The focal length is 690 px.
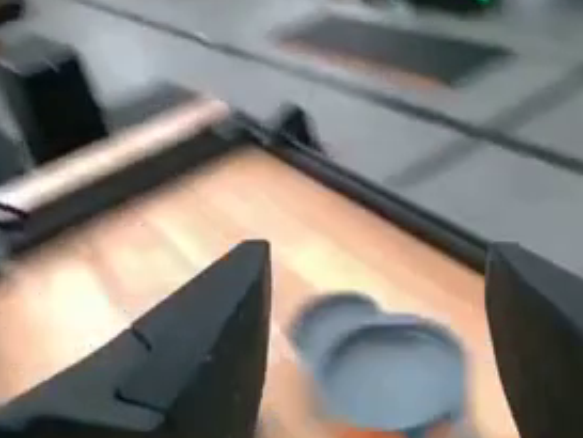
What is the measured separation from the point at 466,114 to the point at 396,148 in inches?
12.86

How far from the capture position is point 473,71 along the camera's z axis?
294.1 centimetres

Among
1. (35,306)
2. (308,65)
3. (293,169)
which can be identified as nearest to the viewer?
(35,306)

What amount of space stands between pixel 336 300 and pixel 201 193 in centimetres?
34.7

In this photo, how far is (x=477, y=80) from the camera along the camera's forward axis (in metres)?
2.868

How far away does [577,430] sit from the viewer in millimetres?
80

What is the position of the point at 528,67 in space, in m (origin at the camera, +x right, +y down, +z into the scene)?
(0.997, -0.638, 2.856)

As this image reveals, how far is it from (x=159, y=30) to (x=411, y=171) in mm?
2165

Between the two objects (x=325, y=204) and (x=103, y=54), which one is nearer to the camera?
(x=325, y=204)

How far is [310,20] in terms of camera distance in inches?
145.53

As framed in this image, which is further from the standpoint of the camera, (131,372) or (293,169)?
(293,169)

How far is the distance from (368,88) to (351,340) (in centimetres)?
277.5

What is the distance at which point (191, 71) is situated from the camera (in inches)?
128.80

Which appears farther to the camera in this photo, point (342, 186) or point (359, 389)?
point (342, 186)

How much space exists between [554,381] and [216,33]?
3.675 m

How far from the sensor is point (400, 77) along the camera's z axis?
2.909 metres

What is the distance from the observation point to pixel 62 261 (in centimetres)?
73.7

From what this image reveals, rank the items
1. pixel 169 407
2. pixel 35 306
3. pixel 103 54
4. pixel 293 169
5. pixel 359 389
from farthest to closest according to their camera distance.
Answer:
1. pixel 103 54
2. pixel 293 169
3. pixel 35 306
4. pixel 359 389
5. pixel 169 407

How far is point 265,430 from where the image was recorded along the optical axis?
47.6 centimetres

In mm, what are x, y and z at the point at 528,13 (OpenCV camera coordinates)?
(1192, -1030, 3393)

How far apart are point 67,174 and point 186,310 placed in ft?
2.926

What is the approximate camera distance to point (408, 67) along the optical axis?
2.976 meters

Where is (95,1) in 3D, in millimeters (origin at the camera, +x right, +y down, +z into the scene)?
(-1333, -1485, 4680)
